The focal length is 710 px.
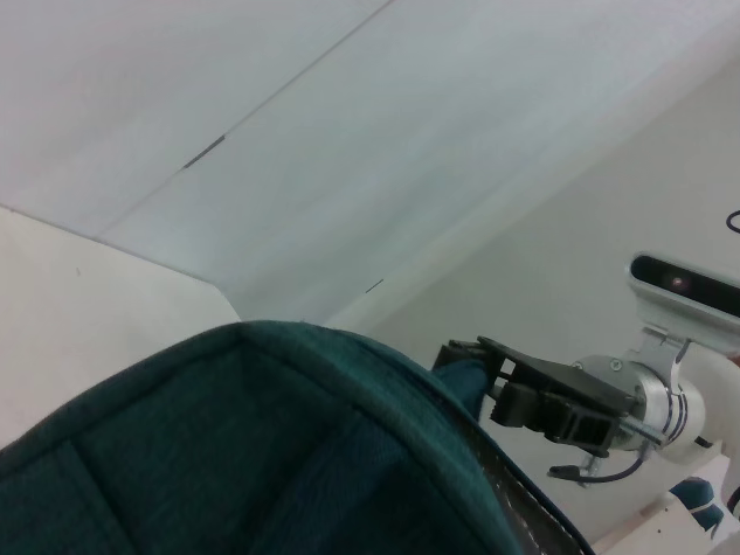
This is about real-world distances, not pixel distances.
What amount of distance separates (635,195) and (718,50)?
34.8cm

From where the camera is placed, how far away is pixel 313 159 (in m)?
0.752

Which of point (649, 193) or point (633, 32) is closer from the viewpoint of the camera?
point (633, 32)

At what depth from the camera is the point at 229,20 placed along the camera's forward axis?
496mm

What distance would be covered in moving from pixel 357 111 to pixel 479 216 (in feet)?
2.397

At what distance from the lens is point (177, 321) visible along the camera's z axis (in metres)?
0.692

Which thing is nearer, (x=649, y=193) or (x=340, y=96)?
(x=340, y=96)

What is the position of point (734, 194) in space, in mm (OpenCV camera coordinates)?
(804, -183, 1596)

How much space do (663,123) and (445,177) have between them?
82.3 cm

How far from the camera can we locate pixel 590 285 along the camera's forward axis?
5.372 ft

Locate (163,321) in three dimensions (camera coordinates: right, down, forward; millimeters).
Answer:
(-191, 41, 658)

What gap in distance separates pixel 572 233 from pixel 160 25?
1341mm

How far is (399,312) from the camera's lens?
1732 millimetres

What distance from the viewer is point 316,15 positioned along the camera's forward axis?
0.549 metres

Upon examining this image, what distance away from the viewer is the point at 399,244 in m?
1.225

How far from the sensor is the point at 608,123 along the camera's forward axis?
1.393 meters

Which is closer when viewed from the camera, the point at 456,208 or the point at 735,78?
the point at 456,208
